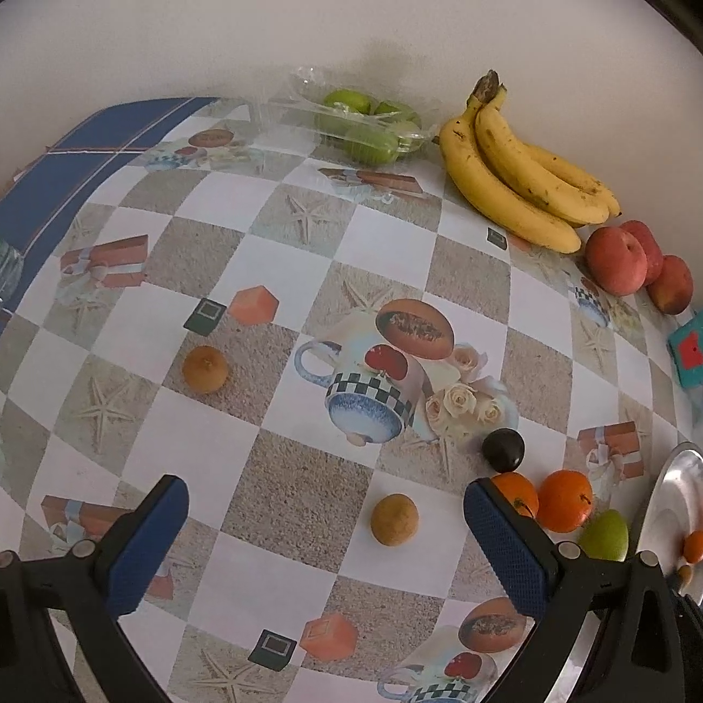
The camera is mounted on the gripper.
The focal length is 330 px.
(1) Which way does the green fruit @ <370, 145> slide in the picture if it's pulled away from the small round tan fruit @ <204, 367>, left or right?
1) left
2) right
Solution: 2) right
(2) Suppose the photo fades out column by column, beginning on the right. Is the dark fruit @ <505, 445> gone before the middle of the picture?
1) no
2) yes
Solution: 2) yes
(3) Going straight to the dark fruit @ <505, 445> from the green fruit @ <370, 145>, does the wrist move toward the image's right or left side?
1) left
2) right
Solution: 2) right
